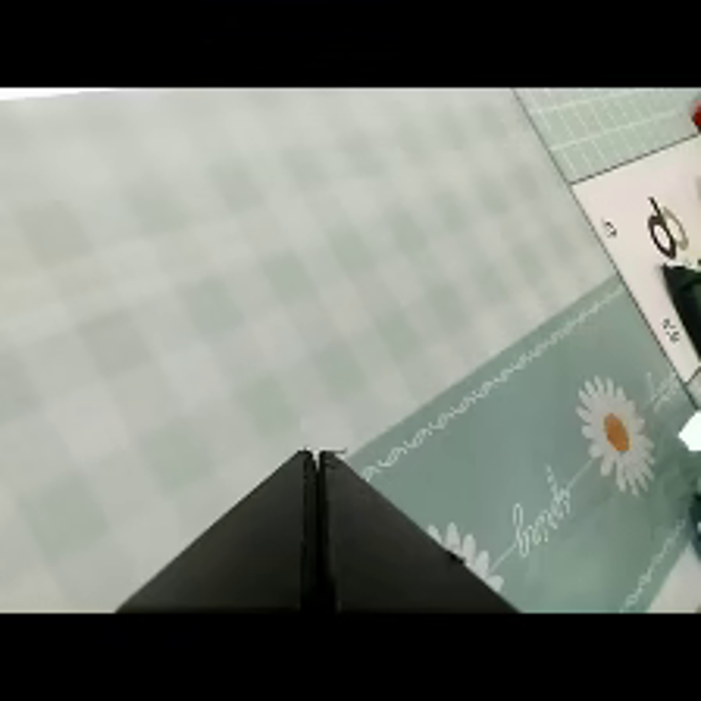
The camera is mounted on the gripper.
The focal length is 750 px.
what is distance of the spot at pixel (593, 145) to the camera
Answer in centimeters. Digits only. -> 97.4
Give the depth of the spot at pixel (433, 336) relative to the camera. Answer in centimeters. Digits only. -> 64.3
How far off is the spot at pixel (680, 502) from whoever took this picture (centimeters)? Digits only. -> 79.1
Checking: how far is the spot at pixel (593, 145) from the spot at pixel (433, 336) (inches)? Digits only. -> 19.3
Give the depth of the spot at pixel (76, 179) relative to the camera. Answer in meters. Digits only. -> 0.484
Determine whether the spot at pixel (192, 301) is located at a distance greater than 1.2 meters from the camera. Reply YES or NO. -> NO
